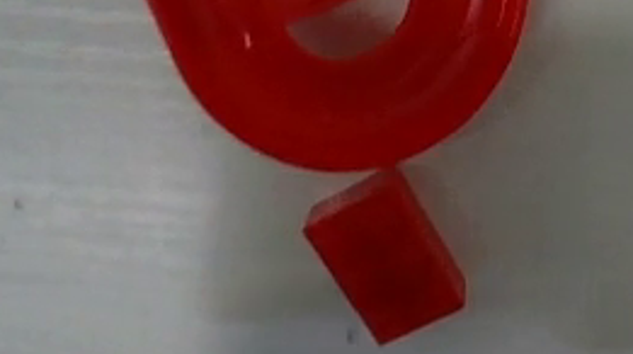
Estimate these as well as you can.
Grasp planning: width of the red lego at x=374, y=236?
roughly 1.8 cm

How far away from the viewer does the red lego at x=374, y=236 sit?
roughly 14.5 cm

